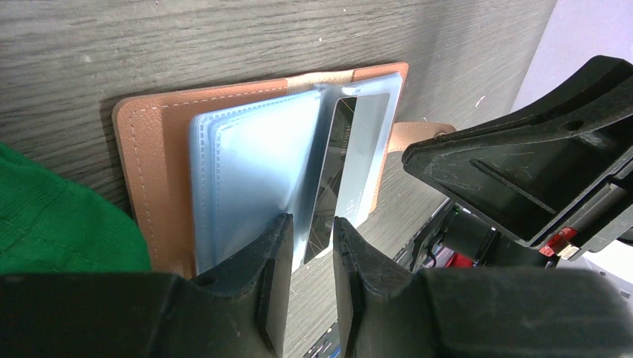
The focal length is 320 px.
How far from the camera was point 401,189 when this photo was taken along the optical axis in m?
0.291

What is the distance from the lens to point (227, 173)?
10.7cm

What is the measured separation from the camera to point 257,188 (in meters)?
0.121

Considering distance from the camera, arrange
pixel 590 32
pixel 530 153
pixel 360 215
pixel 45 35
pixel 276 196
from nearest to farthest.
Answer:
pixel 45 35 → pixel 276 196 → pixel 530 153 → pixel 360 215 → pixel 590 32

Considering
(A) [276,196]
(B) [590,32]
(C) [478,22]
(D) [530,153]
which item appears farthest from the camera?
(B) [590,32]

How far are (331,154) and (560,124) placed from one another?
0.114 metres

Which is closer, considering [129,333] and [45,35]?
[129,333]

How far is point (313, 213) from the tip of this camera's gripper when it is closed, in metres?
0.006

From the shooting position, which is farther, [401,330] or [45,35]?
[45,35]

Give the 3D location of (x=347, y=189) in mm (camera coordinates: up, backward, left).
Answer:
(-4, -172, -17)

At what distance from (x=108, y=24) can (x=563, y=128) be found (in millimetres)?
185

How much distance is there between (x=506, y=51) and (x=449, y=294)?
0.448m

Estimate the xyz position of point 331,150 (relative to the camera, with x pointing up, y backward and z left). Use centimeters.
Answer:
(1.4, -14.3, -0.7)

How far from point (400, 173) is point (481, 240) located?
253mm

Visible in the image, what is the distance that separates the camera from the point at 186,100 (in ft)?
0.304

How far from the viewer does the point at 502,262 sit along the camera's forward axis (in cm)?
42.0

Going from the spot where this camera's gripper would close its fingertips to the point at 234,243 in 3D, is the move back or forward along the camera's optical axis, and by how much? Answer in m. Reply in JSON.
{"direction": "back", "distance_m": 0.027}

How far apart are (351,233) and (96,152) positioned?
8.0 centimetres

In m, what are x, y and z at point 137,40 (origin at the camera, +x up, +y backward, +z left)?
(0.035, -0.079, 0.044)

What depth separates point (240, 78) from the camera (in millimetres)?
107

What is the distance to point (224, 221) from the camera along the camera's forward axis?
11.4cm

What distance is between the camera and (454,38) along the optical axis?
24.1 centimetres

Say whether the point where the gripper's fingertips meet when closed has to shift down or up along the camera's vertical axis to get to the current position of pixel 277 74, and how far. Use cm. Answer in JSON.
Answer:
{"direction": "up", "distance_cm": 5.7}

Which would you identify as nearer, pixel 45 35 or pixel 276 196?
pixel 45 35

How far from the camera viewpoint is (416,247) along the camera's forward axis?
16.82 inches

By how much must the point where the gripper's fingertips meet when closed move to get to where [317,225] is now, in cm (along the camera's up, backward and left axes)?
(-0.4, -1.3, -0.3)

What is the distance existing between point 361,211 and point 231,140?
0.118m
